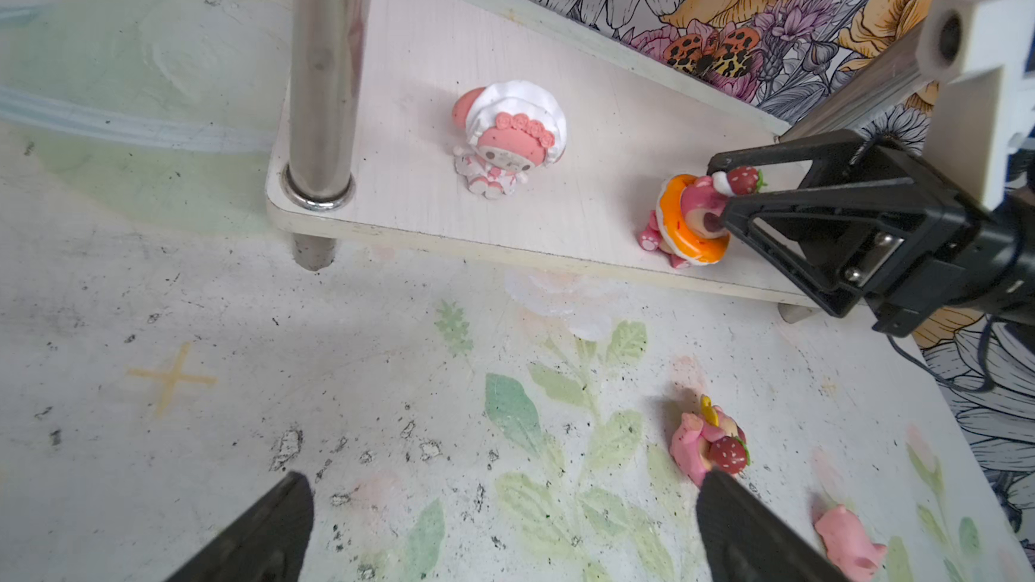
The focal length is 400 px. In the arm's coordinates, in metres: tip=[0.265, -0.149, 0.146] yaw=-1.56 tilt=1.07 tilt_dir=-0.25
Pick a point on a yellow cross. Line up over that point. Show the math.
Yellow cross: pixel (172, 376)
Going straight down, the gripper lands at: (389, 517)
Offset right in the image ≈ -0.106 m
Offset up in the image ≈ 0.053 m
Image right, in the arm's axes = (cos(yaw), sin(yaw)) = (cos(-1.56), sin(-1.56)) = (0.011, -1.000)
Image up, in the arm's axes = (-sin(yaw), cos(yaw)) = (1.000, 0.011)
Move = offset right · image right + offset up · image up = -0.106 · (0.011, -1.000) + 0.053 · (1.000, 0.011) = (0.052, 0.107) m
New position = tip + move = (0.265, -0.149) + (0.052, 0.107) = (0.317, -0.042) m
Distance to move = √(0.052² + 0.107²) = 0.119 m
Already lined up (within 0.02 m)? 0.119 ≥ 0.02, so no
